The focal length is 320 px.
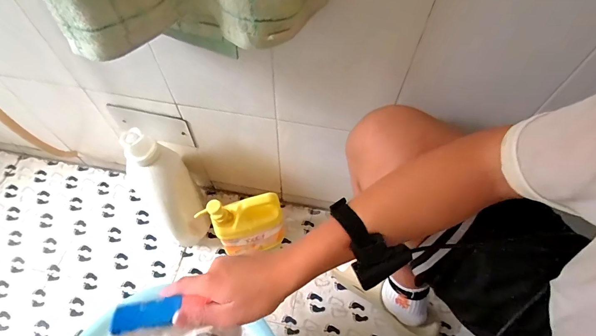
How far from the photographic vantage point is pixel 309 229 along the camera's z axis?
87.2 cm

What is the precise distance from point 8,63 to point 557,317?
3.203 feet

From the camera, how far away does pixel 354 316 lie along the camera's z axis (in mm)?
752

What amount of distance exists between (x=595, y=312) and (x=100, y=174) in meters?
1.082

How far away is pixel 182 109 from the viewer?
0.635 m

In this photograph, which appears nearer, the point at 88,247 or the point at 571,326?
the point at 571,326

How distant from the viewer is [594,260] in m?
0.280

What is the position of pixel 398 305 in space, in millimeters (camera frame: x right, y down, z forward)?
(211, 287, 664)

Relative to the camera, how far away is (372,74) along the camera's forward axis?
20.84 inches

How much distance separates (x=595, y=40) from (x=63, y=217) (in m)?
1.154

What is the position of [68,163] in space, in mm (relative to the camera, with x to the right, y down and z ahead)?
(-690, -14, 953)

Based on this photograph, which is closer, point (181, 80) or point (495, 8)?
point (495, 8)

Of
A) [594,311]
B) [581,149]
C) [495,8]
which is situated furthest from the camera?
[495,8]

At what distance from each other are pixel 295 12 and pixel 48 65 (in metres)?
0.575

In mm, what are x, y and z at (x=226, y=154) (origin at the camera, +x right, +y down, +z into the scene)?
(-173, -33, 766)

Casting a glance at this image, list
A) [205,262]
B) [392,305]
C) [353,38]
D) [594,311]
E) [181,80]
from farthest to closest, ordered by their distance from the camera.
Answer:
[205,262]
[392,305]
[181,80]
[353,38]
[594,311]

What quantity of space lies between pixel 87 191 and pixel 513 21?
1045 mm

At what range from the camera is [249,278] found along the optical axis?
351mm

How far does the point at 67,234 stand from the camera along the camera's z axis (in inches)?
33.33

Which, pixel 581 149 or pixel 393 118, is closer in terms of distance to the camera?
pixel 581 149

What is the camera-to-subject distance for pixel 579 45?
0.391 metres

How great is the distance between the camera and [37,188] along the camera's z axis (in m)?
0.915

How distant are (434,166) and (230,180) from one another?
625 mm
